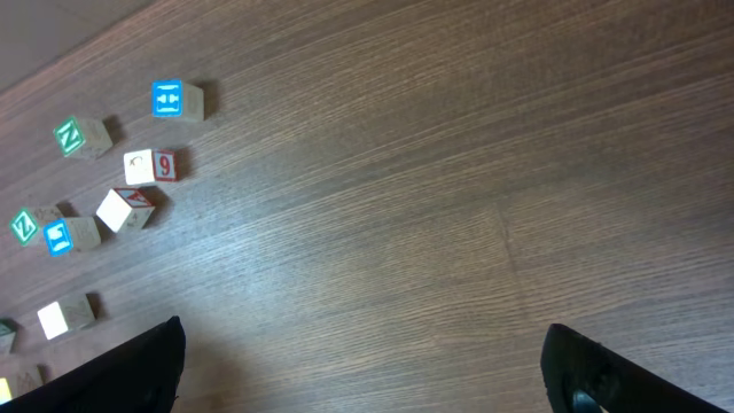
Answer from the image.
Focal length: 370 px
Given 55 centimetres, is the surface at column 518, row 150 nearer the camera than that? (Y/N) Y
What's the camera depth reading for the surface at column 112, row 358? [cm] approximately 7.2 centimetres
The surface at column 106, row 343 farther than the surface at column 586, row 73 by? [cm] approximately 11.4 centimetres
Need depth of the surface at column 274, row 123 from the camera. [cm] approximately 32.8 centimetres
